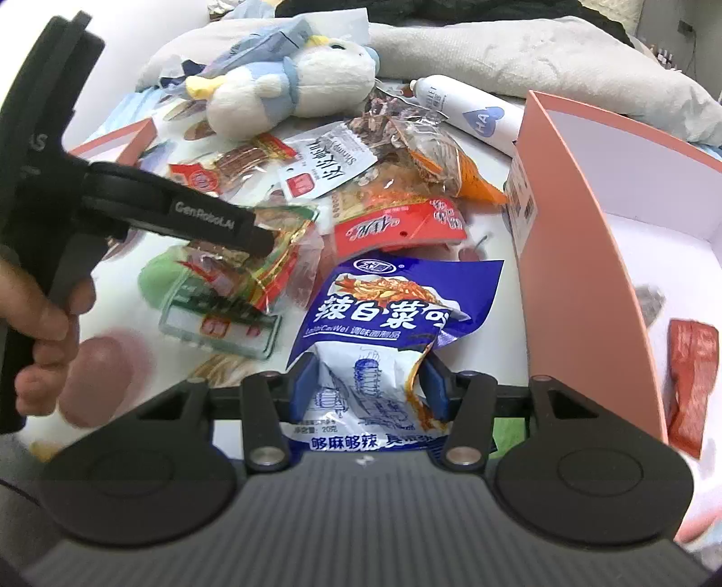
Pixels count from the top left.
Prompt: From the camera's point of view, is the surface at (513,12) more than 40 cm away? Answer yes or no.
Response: yes

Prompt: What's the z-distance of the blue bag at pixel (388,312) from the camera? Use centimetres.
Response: 15.3 cm

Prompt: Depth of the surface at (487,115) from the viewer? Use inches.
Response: 13.0 in

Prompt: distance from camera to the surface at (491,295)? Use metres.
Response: 0.164 m

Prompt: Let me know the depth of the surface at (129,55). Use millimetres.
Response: 858 mm

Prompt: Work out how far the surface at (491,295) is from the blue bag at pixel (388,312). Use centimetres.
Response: 5.6 cm

